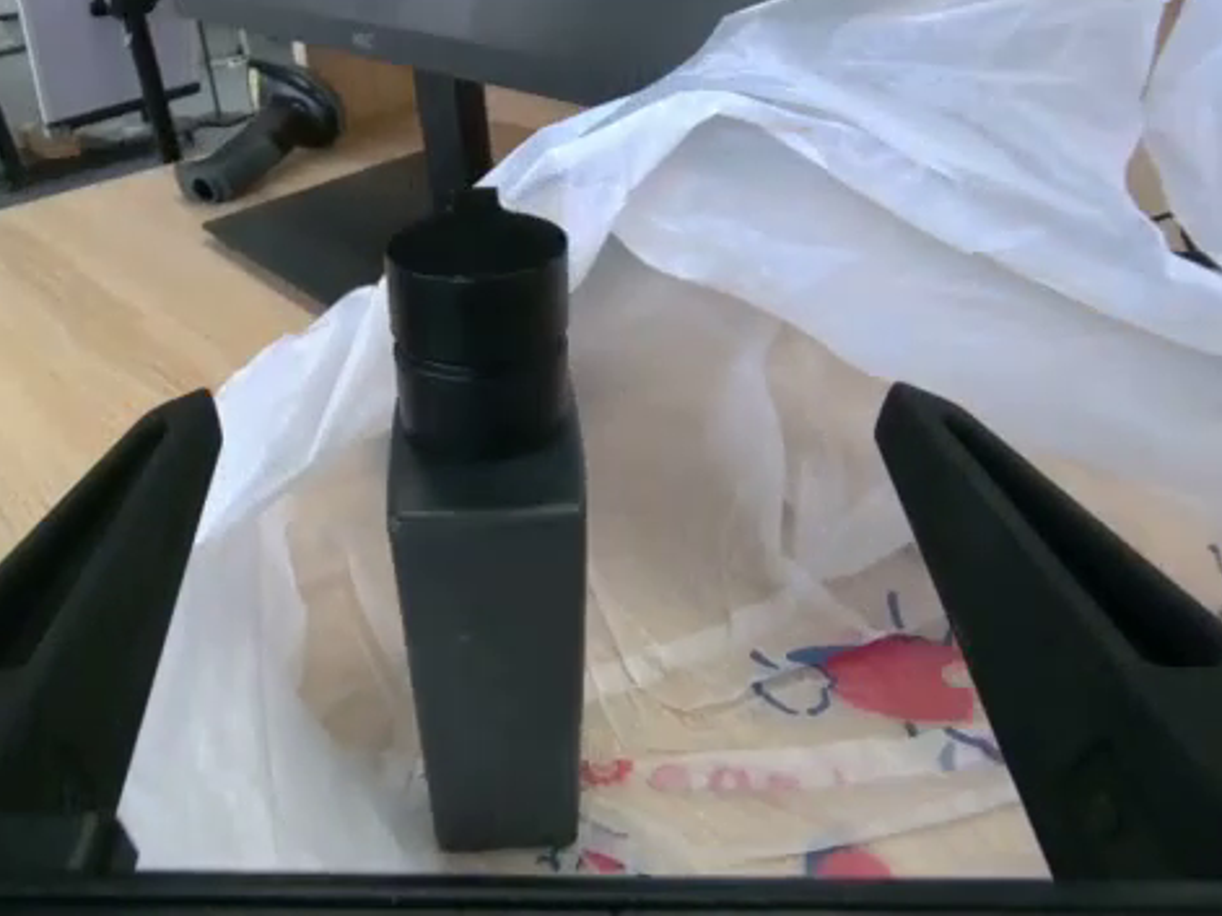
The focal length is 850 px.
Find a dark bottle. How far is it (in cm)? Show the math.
Position in the image: (486, 483)
Endpoints: (390, 520), (585, 520)
Size in the image = 585 − 390 = 195 px
True size ≈ 3.0 cm
Depth = focal length × true size ÷ size in the image = 850 × 3.0 ÷ 195 = 13.1 cm
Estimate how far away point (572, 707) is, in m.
0.160
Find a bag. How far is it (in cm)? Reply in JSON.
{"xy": [844, 211], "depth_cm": 18.7}
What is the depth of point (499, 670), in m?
0.152
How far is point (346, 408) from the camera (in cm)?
19.9
